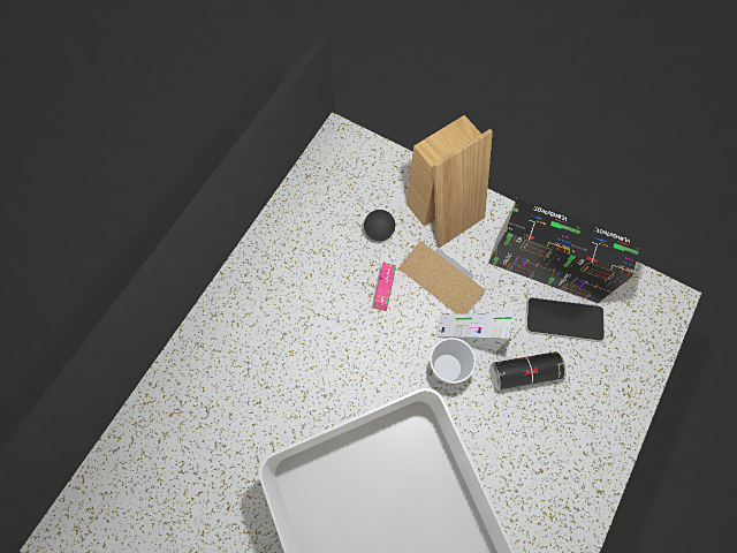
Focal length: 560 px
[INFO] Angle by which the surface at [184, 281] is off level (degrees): 90
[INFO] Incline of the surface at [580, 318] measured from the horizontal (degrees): 0
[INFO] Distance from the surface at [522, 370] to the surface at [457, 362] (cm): 12.5
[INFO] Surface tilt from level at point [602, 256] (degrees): 0
